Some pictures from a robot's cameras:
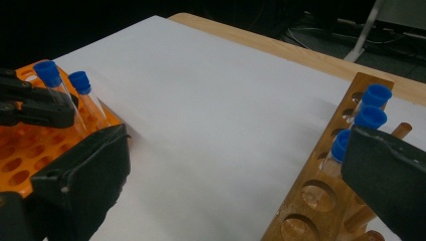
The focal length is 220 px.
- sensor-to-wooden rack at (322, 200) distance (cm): 15.0
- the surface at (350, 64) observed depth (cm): 43.1
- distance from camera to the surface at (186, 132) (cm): 30.5
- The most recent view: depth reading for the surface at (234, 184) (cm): 24.8
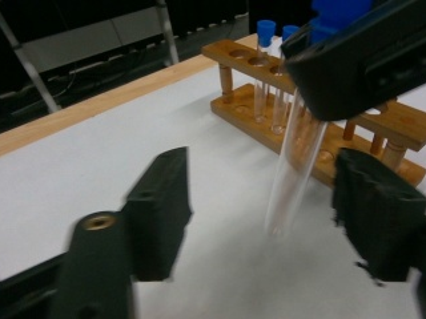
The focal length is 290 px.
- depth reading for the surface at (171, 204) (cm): 8.3
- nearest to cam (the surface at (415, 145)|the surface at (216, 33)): surface at (415, 145)
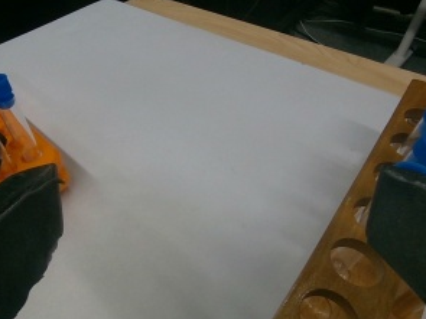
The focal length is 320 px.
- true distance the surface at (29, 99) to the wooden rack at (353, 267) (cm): 38.2
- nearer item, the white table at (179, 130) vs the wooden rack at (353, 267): wooden rack
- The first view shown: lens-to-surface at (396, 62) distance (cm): 145.7
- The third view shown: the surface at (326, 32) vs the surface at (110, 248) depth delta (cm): 156.9
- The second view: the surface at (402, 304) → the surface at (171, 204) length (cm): 19.1
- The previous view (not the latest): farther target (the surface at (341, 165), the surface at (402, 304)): surface at (402, 304)
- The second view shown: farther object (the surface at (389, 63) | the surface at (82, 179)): surface at (82, 179)
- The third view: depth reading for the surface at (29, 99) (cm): 36.6
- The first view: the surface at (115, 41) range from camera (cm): 51.0
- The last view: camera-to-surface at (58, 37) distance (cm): 47.6
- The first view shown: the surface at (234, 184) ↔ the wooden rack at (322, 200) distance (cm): 11.2
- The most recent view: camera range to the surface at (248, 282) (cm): 22.4
